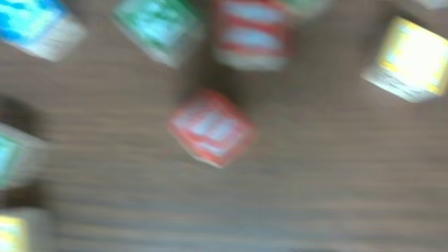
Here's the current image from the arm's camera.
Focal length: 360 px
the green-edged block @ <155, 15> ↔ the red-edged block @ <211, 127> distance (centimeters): 7
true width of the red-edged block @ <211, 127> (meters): 0.03
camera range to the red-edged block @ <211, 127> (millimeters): 191
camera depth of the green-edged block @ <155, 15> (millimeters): 187
